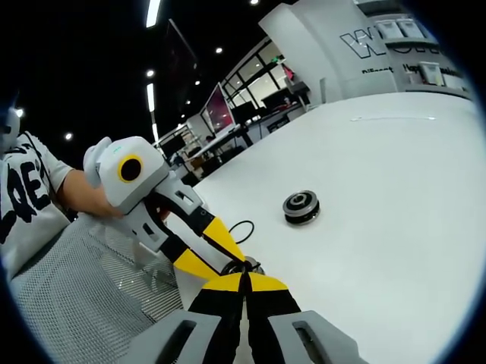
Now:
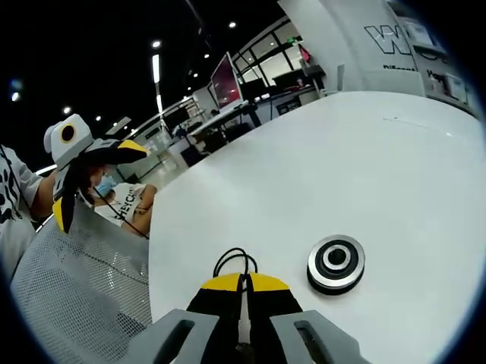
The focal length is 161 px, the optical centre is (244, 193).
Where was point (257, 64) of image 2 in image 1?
[246, 87]
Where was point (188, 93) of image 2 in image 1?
[182, 121]
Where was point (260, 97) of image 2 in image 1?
[251, 119]
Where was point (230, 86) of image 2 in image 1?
[222, 111]
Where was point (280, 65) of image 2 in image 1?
[267, 86]
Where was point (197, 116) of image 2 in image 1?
[193, 143]
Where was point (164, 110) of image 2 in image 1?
[160, 138]
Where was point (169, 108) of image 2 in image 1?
[165, 137]
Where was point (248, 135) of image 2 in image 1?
[243, 153]
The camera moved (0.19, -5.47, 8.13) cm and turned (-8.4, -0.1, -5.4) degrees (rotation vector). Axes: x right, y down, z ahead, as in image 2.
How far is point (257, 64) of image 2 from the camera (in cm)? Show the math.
In image 1: (246, 87)
Lens distortion: too large to triangulate
Estimated depth ≈ 292.0 cm
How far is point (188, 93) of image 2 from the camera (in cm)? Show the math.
In image 1: (182, 121)
Lens distortion: too large to triangulate
Estimated depth ≈ 404.1 cm
